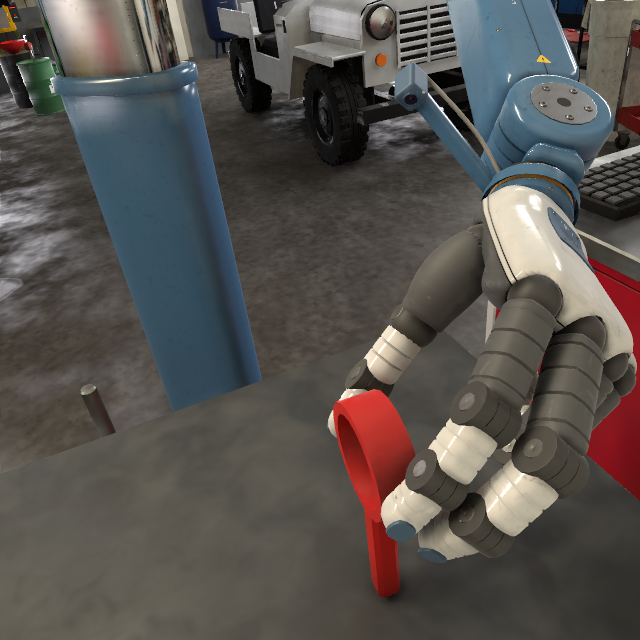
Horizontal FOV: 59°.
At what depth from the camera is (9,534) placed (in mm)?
471

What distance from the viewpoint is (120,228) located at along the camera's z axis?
1208mm

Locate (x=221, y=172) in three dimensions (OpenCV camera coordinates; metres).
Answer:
(-0.799, -1.196, 4.570)

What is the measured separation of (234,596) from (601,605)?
0.248 meters

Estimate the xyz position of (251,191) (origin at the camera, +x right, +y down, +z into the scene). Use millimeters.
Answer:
(-503, -944, 4140)

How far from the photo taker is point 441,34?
3.959 metres

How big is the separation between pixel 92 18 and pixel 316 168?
352.0 cm

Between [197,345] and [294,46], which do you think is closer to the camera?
[197,345]

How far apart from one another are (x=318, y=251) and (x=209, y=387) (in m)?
1.928

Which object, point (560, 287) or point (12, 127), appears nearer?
point (560, 287)

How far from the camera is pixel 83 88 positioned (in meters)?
1.027

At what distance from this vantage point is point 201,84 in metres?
7.722

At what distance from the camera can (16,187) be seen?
4854 mm

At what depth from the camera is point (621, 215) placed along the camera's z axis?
73.5cm

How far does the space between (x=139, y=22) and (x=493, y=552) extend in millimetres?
992

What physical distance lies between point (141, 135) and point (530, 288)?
37.53 inches

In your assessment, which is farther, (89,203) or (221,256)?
(89,203)

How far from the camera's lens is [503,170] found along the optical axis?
38.8cm

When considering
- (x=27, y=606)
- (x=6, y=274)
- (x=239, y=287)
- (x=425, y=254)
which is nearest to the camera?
(x=27, y=606)

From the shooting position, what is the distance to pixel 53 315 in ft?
9.736

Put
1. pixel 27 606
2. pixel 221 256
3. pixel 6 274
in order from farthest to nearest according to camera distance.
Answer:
pixel 6 274
pixel 221 256
pixel 27 606

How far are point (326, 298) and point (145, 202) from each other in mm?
1713

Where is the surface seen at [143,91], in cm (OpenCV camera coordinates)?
(-31.0, -40.1, 98.9)
